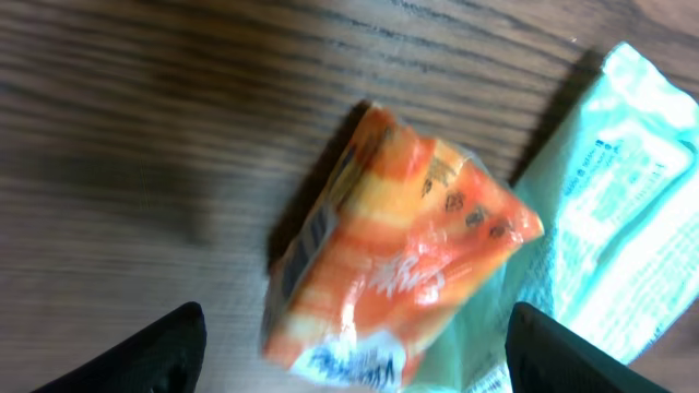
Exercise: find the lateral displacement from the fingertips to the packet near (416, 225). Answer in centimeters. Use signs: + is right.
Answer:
1.6
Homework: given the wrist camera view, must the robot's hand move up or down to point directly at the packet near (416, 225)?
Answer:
up
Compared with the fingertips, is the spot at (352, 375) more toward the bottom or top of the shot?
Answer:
bottom
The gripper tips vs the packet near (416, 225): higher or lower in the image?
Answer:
lower
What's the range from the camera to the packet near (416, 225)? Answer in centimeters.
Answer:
8.1
